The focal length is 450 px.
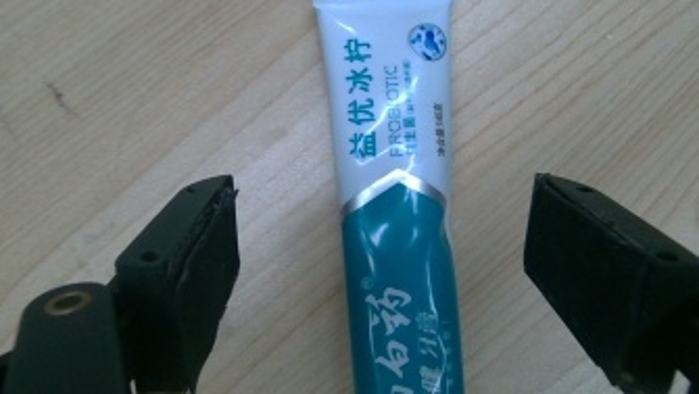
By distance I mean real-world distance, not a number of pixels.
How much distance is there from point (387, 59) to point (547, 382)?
116 mm

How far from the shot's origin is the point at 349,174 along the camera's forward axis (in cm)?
13.7

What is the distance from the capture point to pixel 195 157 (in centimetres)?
15.5

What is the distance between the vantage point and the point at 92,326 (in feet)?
0.197

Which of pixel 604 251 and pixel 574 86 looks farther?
pixel 574 86

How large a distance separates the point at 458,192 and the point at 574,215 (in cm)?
6.8

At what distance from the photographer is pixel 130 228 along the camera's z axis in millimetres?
155

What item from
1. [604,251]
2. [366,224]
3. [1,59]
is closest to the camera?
[604,251]

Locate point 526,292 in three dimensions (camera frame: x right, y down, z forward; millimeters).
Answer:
(58, 31, 152)

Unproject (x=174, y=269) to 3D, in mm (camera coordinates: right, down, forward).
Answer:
(-27, 11, 68)

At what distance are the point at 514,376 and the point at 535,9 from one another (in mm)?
122

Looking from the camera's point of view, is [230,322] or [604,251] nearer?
[604,251]

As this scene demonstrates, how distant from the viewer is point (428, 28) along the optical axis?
0.142 metres

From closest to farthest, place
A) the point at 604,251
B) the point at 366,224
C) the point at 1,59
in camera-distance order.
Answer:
the point at 604,251 < the point at 366,224 < the point at 1,59

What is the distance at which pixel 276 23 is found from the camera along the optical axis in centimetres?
15.4

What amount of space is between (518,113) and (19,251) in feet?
0.589

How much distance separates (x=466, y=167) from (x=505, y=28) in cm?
4.9

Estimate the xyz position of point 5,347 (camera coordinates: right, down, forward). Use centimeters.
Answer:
(-12.1, 5.3, 15.6)

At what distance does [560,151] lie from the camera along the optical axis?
0.152m

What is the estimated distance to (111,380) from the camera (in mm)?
52

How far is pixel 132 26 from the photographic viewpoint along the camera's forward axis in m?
0.156

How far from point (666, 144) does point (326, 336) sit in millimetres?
129

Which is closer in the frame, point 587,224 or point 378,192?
point 587,224
